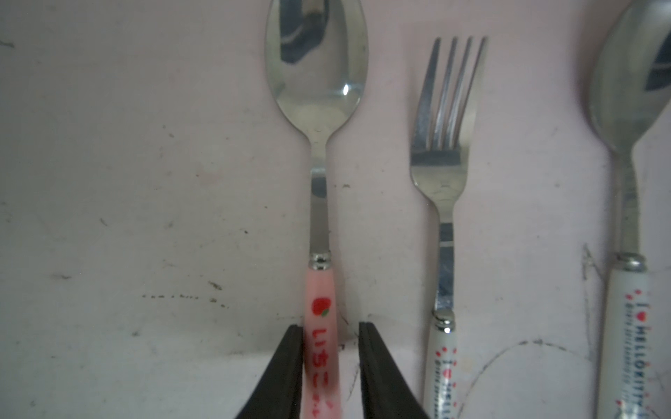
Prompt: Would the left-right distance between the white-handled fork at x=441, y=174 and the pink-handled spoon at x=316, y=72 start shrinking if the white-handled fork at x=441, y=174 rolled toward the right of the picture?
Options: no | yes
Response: no

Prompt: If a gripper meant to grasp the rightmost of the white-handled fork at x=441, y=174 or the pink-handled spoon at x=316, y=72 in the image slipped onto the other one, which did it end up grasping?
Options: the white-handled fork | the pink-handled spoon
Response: the pink-handled spoon

